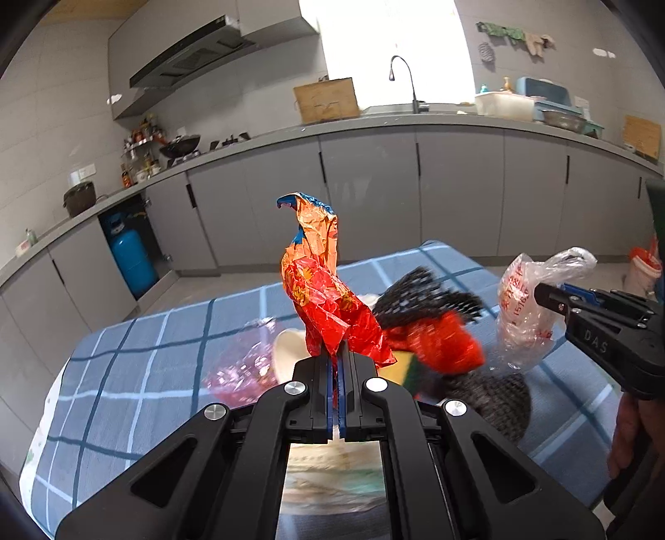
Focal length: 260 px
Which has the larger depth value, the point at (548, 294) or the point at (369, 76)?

point at (369, 76)

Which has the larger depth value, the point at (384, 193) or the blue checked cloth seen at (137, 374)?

point at (384, 193)

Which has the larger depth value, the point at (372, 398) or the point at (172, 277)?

point at (172, 277)

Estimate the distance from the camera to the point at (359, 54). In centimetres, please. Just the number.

119.5

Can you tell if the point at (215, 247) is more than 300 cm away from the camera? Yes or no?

No.

